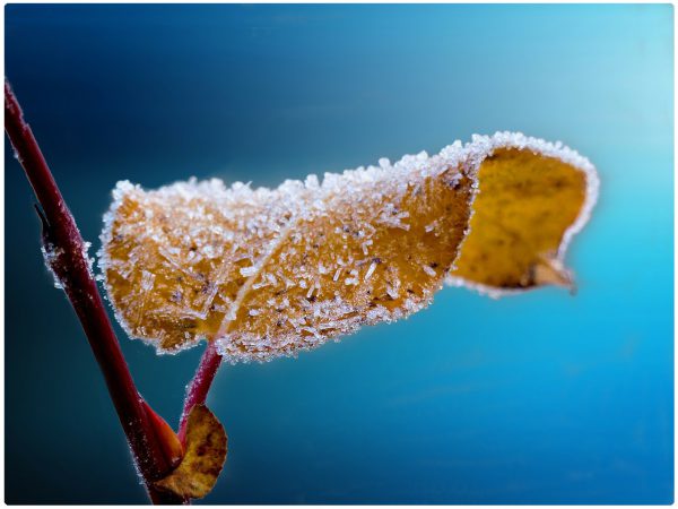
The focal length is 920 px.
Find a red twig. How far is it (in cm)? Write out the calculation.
Position in the image: (86, 301)
Edge pixels: (5, 84), (167, 501)
Span in the image = √((167 − 5)² + (501 − 84)²) = 447 px
Actual span ≈ 3.5 cm
Distance = focal length × actual span ÷ span in the image = 920 × 3.5 ÷ 447 = 7.2 cm
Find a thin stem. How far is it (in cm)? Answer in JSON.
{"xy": [200, 385], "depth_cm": 7.8}
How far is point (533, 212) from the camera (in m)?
0.085
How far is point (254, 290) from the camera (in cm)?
7.6
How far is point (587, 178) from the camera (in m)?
0.081
